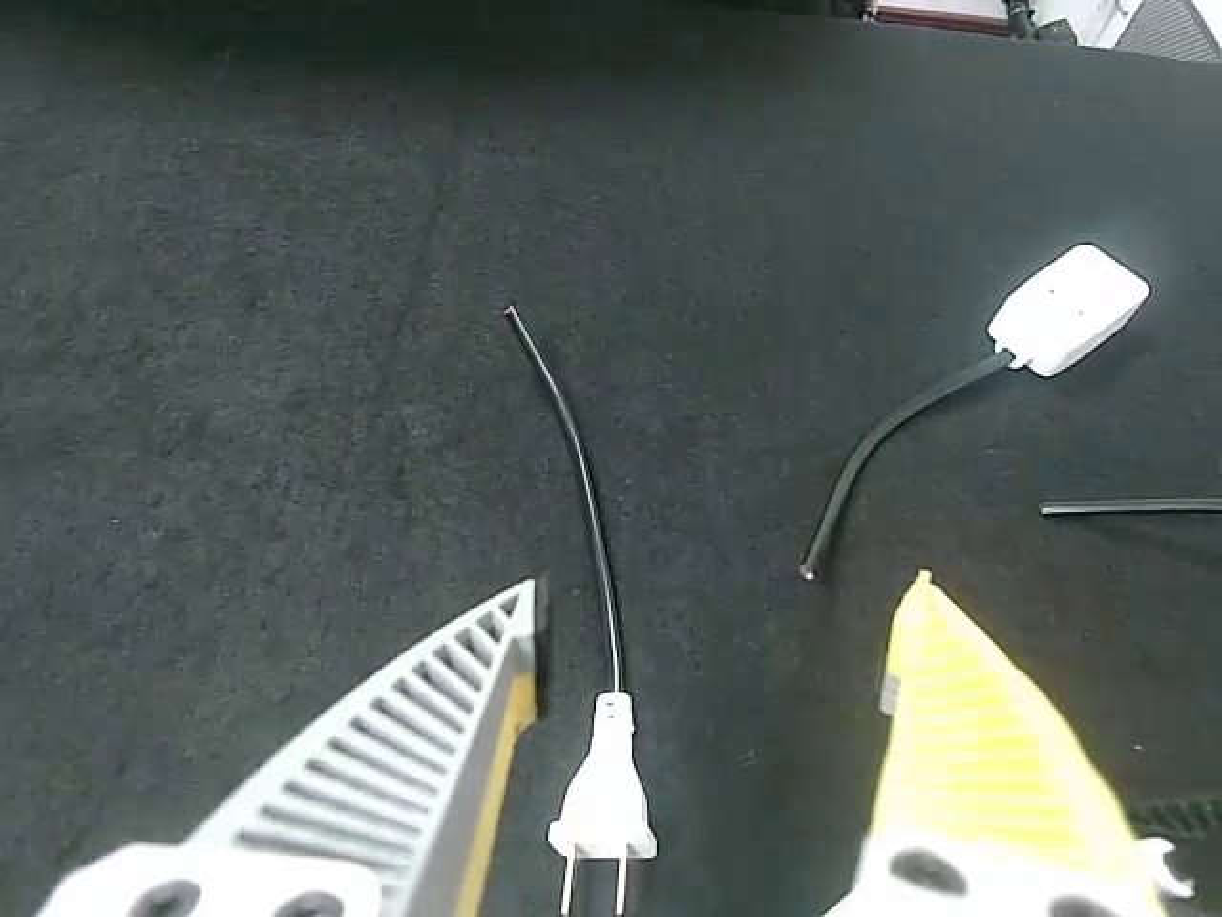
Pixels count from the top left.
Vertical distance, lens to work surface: 23 centimeters.
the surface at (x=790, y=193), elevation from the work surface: 0 centimeters.
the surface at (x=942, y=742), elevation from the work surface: 13 centimeters.
